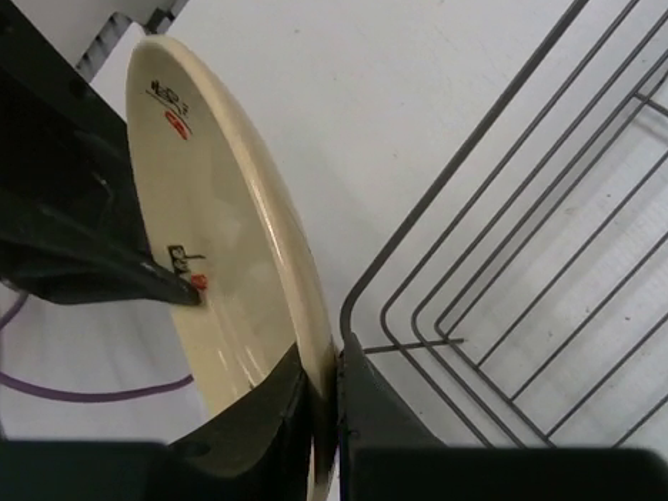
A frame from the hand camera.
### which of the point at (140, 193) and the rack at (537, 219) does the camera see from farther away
The rack at (537, 219).

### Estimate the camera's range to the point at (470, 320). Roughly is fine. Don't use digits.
Three hundred ninety-five millimetres.

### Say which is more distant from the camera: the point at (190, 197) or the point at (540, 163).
The point at (540, 163).

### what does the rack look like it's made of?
metal wire

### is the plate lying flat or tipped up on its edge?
it's tipped up on its edge.

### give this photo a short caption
gripper holding a cream plate beside a wire rack

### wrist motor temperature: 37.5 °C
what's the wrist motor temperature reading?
the wrist motor is reading 37.5 °C.

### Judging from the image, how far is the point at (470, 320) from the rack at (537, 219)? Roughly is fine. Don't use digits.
Eighty-four millimetres.

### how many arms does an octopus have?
eight

